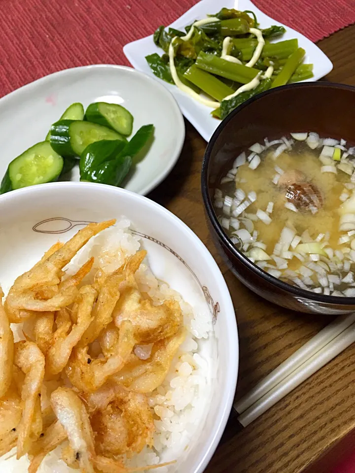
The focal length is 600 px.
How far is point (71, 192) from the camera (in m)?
0.282
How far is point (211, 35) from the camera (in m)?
0.415
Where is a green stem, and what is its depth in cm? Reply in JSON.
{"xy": [225, 68], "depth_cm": 39.4}
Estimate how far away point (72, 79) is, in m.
0.393
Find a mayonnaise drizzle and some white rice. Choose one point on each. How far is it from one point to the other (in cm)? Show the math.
Mayonnaise drizzle: at (223, 56), depth ≈ 40.1 cm
White rice: at (185, 367), depth ≈ 27.0 cm
Difference across the image ≈ 18.0 cm
Depth difference = 40.1 − 27.0 = 13.1 cm
Distance = √(difference across the image² + depth difference²) = √(18.0² + 13.1²) = 22.3 cm
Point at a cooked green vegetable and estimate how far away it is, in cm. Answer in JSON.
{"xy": [224, 55], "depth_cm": 40.1}
